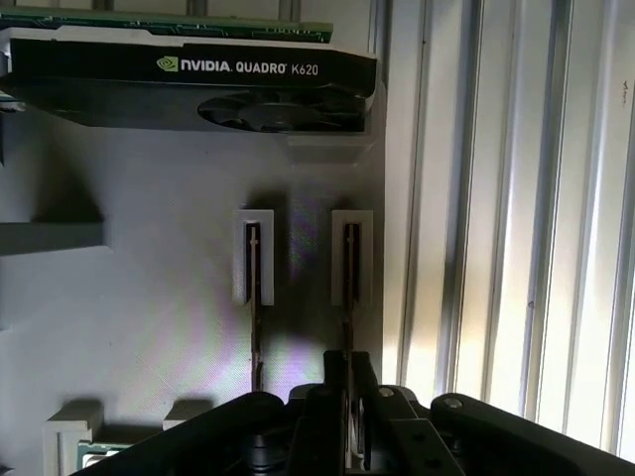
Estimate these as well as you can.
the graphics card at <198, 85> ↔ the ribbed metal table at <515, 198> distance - 14.2 cm.
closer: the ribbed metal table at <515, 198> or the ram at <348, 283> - The ram.
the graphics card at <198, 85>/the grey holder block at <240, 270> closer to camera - The graphics card.
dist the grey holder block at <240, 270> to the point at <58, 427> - 9.9 cm.
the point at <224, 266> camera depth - 16.3 cm.
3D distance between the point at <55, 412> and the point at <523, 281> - 21.1 cm.
